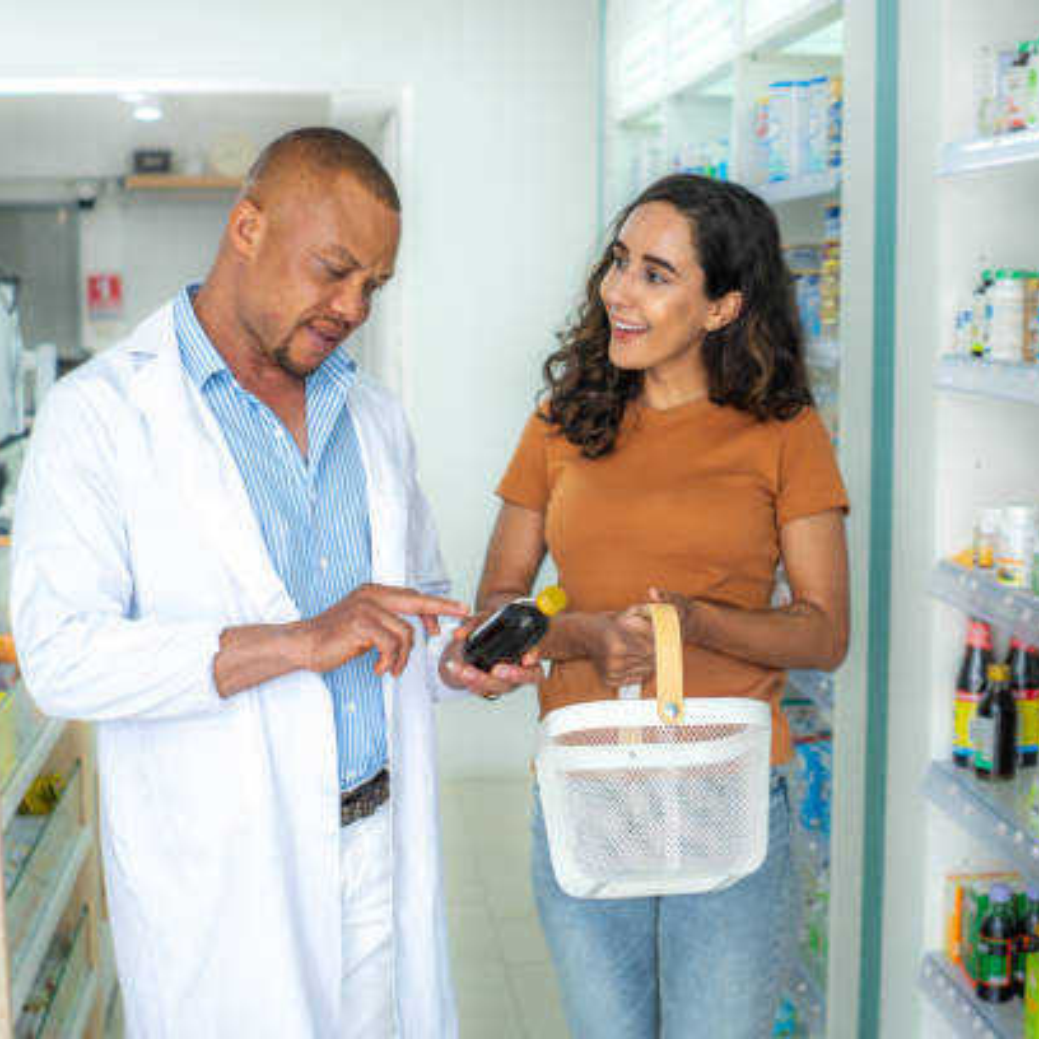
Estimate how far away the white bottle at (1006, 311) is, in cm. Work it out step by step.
Opposite edges: (1006, 271), (1006, 361)
Actual size ≈ 15.2 cm
Size in the image = 361 - 271 = 90 px
Focal length ≈ 1590 px
Distance from the camera = focal length * actual size / size in the image = 1590 * 15.2 / 90 = 268.5 cm
